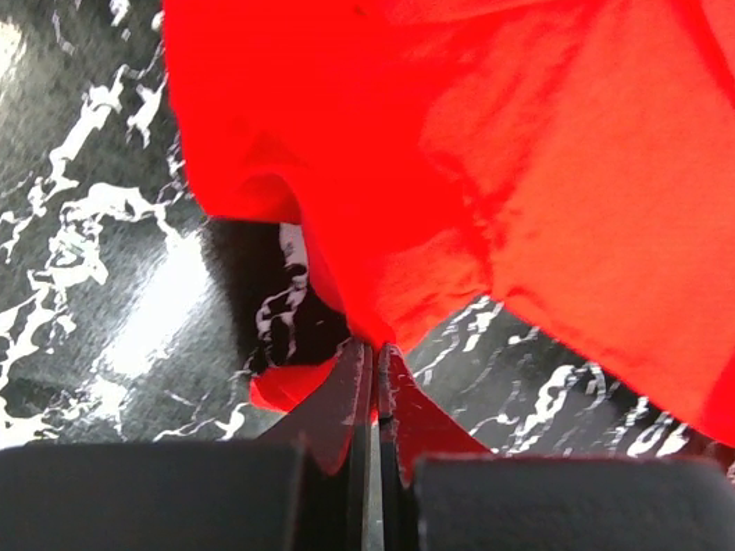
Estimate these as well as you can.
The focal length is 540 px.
What's the distance from my viewpoint to pixel <204, 147> (mm)? Tell me briefly.

Estimated at 229 millimetres.

Which is nearer to us in this shot, pixel <646, 358> or pixel <578, 147>? Answer in a sentence.

The closer one is pixel <578, 147>.

How far does pixel <714, 221> lie from the point of view of this shot (mm)? Tell me briefly.

Estimated at 372 millimetres.

Which is further off, pixel <413, 71> or pixel <75, 512>? Answer in a sentence.

It would be pixel <413, 71>.

How far off is pixel <304, 136> from whoever took this picture (mm)? Tell me briefly.

About 243 millimetres from the camera.

Distance, pixel <646, 358> to pixel <714, 221> (mm)? Tell me briefly.

~109 millimetres

Taking depth into account, what's the distance between pixel <75, 512> and pixel <413, 71> (mm)? Tell me briefly.

~251 millimetres

